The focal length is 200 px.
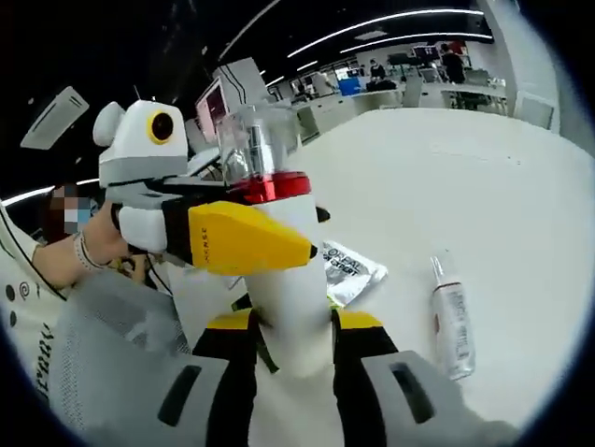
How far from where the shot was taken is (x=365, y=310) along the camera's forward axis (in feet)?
0.562

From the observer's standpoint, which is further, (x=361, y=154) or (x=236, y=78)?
(x=236, y=78)

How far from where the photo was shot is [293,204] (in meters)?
0.085

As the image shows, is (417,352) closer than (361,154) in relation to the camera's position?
Yes

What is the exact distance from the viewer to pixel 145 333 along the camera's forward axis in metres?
0.188

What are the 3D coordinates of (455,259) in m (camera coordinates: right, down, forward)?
(0.175, 0.040, 0.164)

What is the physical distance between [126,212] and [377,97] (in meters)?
3.085

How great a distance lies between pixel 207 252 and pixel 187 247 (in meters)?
0.013

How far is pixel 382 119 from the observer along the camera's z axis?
703mm

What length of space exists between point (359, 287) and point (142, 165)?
0.226 metres

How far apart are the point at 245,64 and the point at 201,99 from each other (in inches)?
182.74

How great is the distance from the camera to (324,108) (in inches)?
99.08

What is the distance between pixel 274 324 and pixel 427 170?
0.370 meters

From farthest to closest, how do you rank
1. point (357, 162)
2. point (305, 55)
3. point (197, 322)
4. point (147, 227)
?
point (305, 55) > point (357, 162) > point (197, 322) > point (147, 227)

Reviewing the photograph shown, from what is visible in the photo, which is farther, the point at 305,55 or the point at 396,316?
the point at 305,55

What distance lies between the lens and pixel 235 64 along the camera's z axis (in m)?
3.473

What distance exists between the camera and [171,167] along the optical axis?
0.439ft

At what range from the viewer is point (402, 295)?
0.544ft

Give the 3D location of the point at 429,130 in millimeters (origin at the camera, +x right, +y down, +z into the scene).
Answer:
(406, -286, 458)

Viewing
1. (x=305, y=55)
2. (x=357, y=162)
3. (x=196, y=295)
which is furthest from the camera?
(x=305, y=55)

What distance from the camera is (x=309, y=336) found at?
0.094m

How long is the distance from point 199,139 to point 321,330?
576.3 centimetres

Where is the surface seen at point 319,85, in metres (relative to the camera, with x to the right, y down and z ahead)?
(0.554, -3.332, 3.910)
